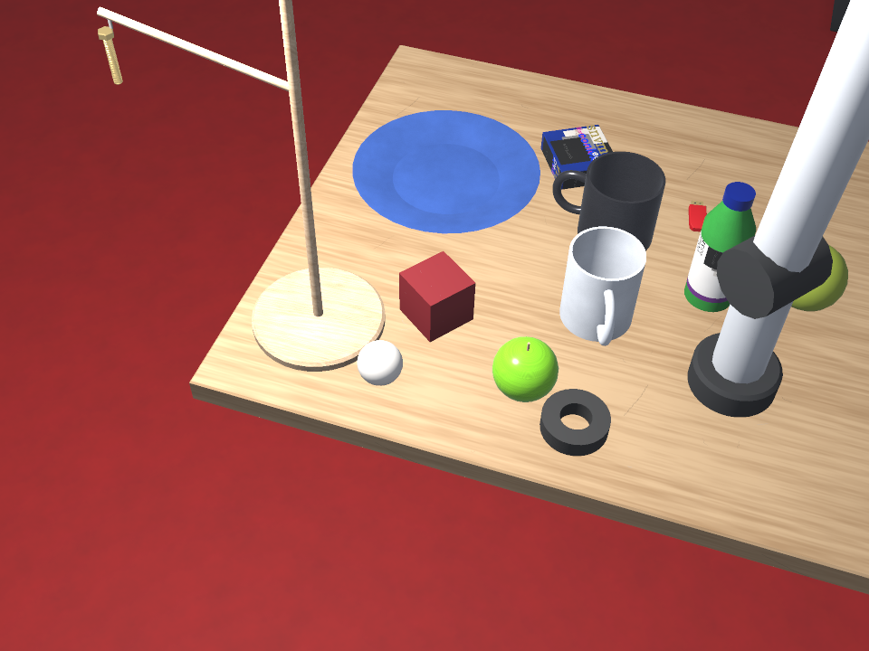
Tell me the distance from the viewpoint to the box seen at x=573, y=150. Tell me briefly. Answer: Roughly 1.27 m.
Is the bottle seen at x=717, y=240 farther from the camera than point x=194, y=92, or is it the other way around? Tell me briefly. Answer: Point x=194, y=92, I'd say.
Say whether the block seen at x=436, y=296 is located less than 3 m from the camera that shot this. Answer: yes
Please verify whether the lens is less than 0.43 m from the mug seen at x=600, y=296. Answer: no
How far off is point x=696, y=384 from whoever took this picture? Answer in a sentence. Answer: It's about 1.05 m away.
